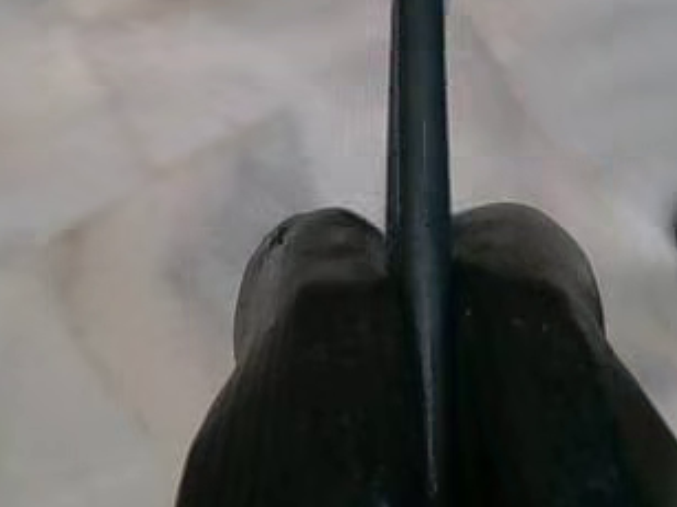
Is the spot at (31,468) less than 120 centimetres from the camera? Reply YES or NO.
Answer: YES
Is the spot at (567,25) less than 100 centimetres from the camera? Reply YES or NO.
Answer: YES
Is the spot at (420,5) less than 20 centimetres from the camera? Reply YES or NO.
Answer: YES
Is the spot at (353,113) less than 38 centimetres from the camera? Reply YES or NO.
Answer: NO
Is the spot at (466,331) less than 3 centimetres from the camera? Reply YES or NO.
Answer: NO
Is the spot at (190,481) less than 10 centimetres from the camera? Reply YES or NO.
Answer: YES
